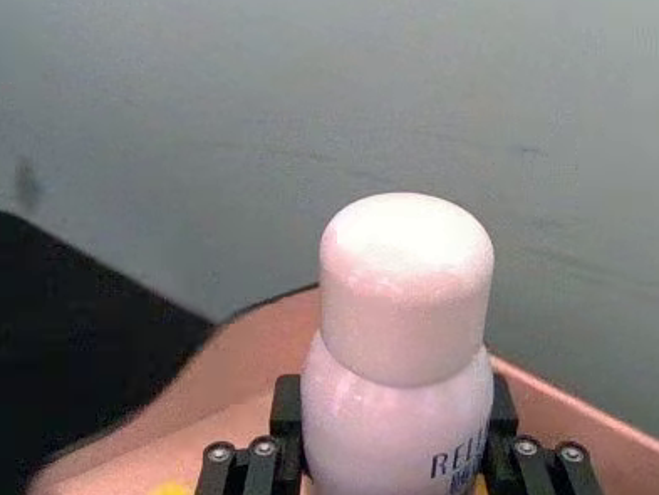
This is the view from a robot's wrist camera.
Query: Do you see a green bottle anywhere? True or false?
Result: false
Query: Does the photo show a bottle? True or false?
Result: true
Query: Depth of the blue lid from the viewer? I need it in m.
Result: blue lid not found
